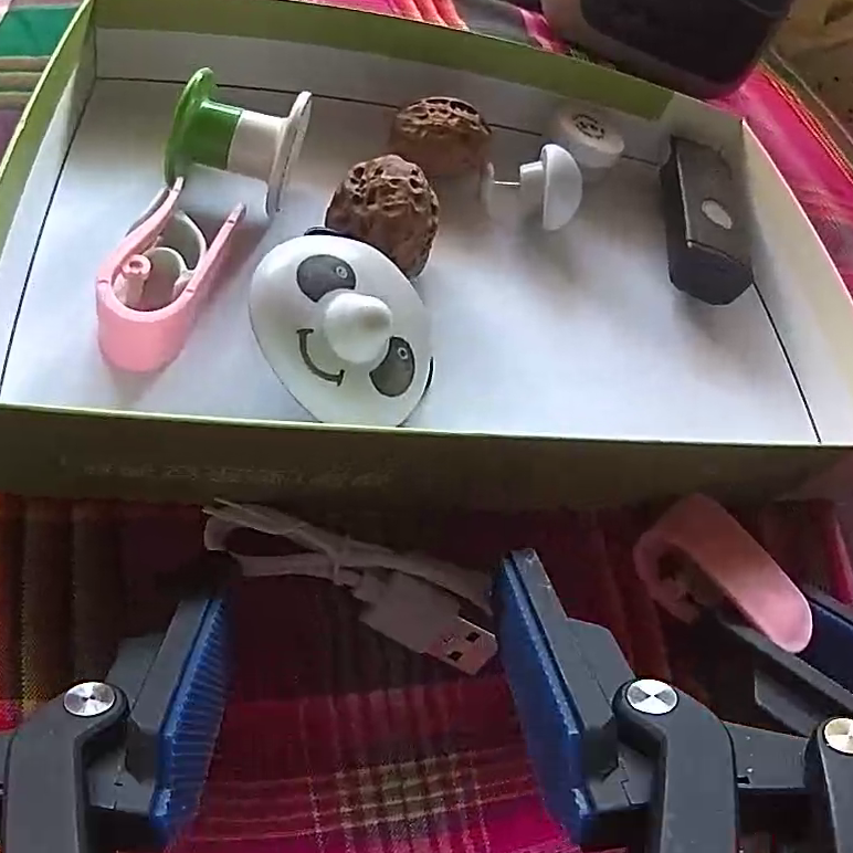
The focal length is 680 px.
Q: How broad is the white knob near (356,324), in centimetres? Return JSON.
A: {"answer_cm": 1.5}
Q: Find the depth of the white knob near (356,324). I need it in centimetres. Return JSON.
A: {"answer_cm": 13.4}
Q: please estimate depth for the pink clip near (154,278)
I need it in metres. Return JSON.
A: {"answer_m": 0.141}
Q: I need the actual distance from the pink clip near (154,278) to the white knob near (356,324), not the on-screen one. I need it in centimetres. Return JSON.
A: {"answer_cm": 4.6}
